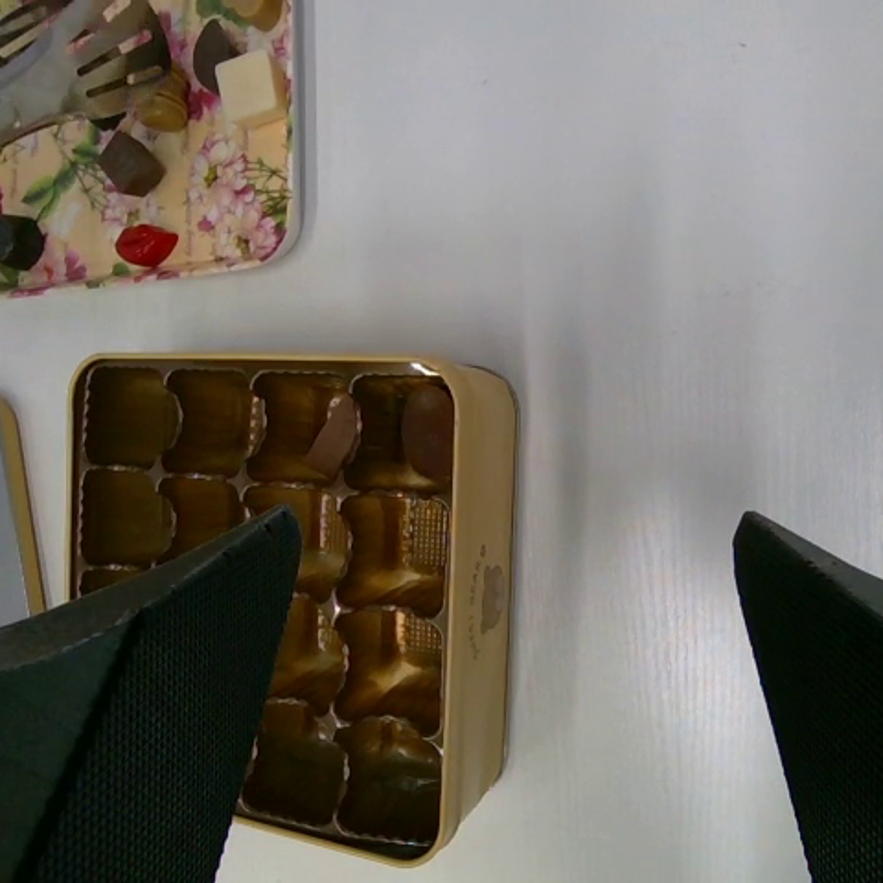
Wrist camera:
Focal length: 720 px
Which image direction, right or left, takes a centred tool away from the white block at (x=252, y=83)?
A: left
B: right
B
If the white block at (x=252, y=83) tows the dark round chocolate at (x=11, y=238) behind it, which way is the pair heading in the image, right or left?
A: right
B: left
A
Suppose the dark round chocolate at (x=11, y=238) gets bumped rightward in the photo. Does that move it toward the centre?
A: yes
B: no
A
